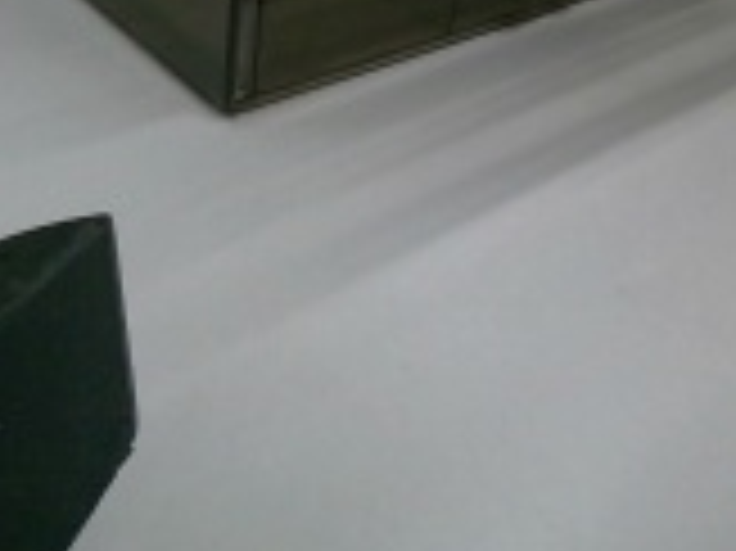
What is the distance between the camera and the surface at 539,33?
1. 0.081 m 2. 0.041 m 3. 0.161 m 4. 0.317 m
4
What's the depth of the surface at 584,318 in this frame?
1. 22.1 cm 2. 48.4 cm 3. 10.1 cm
1
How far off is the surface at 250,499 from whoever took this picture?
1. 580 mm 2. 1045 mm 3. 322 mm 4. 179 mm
4
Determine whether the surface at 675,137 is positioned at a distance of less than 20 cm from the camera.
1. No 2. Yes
1
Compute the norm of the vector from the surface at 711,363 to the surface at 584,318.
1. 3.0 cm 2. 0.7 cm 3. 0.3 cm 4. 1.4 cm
1
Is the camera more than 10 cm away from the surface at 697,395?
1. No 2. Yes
2
